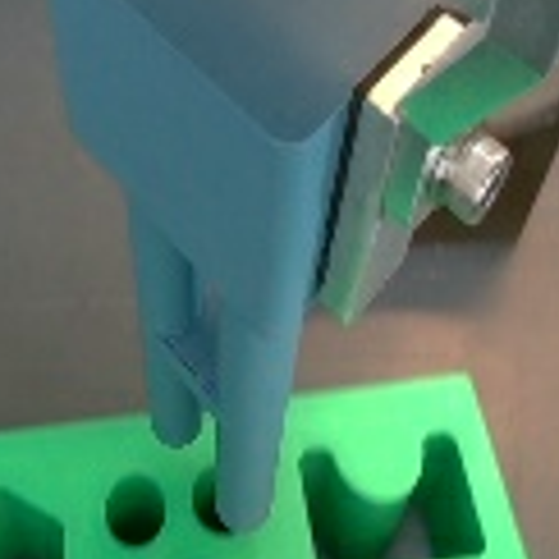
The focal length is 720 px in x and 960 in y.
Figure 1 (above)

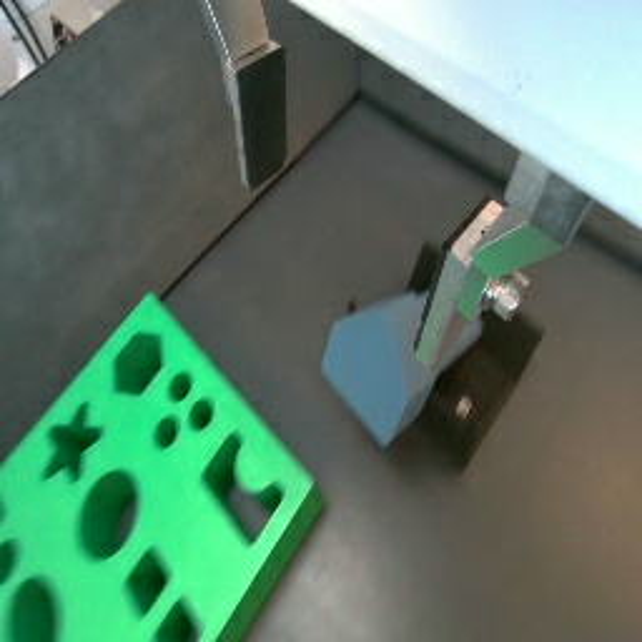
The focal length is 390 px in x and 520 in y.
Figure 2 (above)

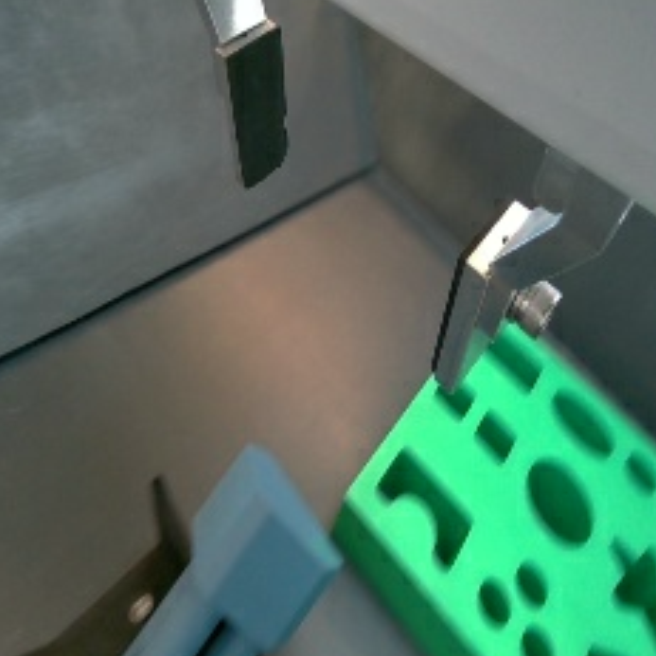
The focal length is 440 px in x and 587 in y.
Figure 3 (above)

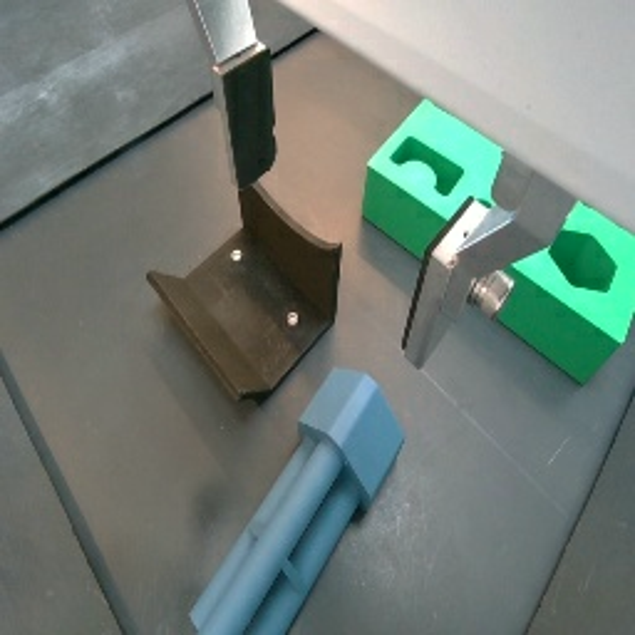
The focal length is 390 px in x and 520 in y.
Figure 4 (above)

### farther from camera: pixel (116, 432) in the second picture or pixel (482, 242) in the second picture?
It would be pixel (116, 432) in the second picture.

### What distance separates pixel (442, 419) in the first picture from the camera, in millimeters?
I'd estimate 289 mm.

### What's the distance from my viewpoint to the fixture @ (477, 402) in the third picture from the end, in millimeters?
Looks like 335 mm.

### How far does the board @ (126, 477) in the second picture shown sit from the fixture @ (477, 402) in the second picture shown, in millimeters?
My estimate is 307 mm.

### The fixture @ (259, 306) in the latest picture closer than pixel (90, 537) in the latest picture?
no

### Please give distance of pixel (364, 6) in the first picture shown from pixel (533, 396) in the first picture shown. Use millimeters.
They're about 268 mm apart.

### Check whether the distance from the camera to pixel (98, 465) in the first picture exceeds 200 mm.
yes

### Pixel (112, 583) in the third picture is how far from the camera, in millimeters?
That's 282 mm.

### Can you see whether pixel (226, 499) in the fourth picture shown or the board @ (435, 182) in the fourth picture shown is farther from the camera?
It's the board @ (435, 182) in the fourth picture shown.

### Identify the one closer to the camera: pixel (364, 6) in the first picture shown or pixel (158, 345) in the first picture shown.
Pixel (364, 6) in the first picture shown is in front.

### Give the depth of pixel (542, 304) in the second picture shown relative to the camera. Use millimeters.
About 367 mm.

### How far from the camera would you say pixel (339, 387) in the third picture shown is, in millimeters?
Looks like 403 mm.

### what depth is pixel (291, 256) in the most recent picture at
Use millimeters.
Pixel (291, 256) in the most recent picture sits about 333 mm away.

